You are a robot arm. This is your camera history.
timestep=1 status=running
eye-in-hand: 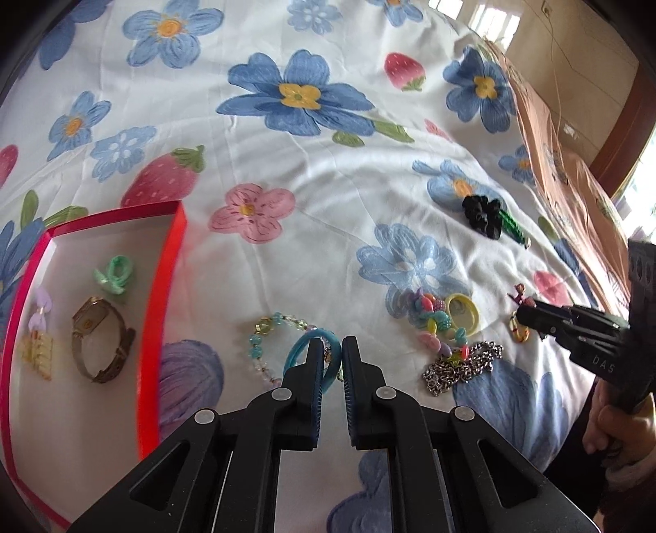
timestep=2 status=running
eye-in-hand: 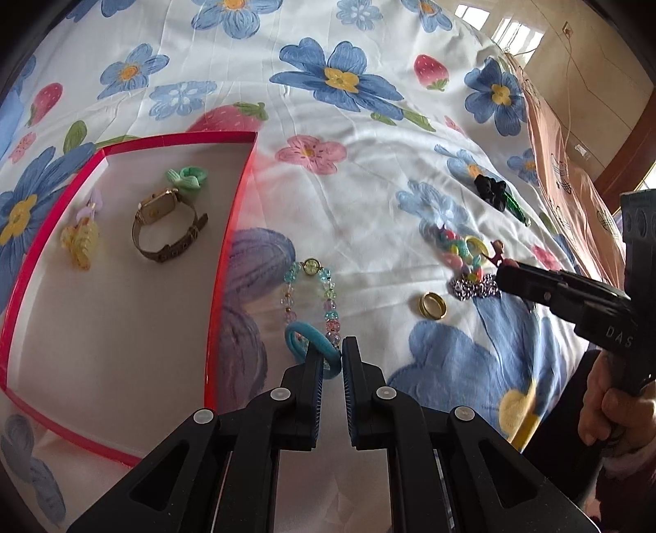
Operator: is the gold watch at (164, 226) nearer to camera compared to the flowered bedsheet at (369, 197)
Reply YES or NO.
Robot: YES
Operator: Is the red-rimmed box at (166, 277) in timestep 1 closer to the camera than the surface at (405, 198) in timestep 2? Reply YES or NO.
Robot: YES
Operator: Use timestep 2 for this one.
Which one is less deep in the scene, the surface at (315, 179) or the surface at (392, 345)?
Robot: the surface at (392, 345)
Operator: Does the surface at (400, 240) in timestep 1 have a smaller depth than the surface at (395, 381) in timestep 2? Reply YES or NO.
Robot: NO
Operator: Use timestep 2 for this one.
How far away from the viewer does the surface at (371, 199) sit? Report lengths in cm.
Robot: about 24.1cm
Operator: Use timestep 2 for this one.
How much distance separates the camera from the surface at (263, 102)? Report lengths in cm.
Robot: about 29.5cm
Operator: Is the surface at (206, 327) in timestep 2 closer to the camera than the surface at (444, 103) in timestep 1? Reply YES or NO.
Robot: YES
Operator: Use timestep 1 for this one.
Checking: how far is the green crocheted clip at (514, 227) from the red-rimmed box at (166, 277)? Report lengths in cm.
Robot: about 42.3cm
